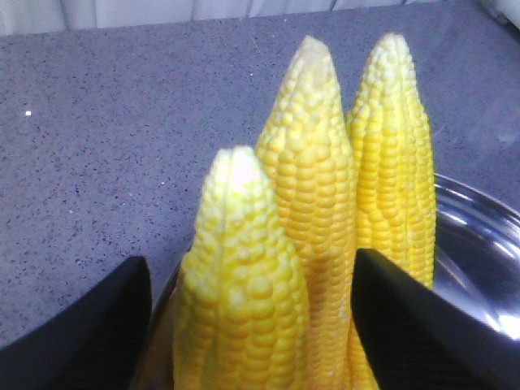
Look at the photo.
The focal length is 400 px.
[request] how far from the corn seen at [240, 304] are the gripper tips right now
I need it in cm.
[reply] 1.2 centimeters
